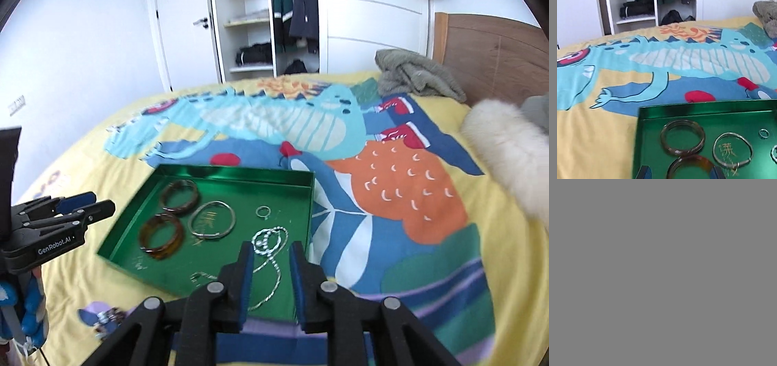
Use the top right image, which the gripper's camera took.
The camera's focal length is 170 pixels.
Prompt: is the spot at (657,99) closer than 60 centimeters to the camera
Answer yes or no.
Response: Yes.

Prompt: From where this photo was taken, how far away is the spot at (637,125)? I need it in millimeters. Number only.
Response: 282

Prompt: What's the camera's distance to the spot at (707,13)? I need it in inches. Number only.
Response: 52

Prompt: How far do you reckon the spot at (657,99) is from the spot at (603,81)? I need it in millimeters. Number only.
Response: 199

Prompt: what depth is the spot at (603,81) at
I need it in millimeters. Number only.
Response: 485

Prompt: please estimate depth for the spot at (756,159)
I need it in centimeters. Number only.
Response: 24

